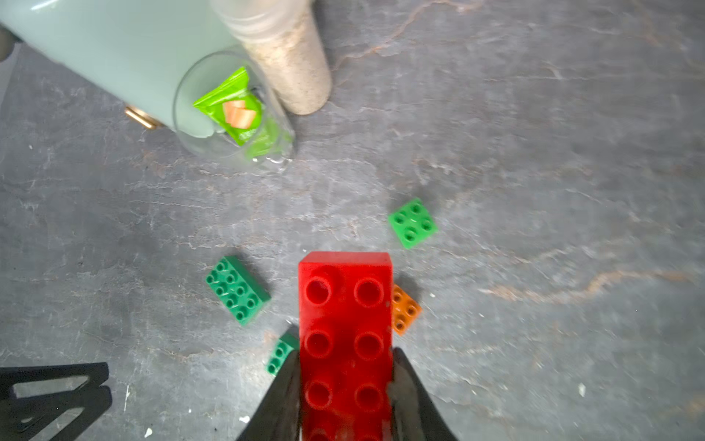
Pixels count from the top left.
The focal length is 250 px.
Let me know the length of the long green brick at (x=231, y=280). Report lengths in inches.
Looks like 2.5 inches.
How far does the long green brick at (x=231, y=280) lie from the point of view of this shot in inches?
The depth is 10.0 inches.
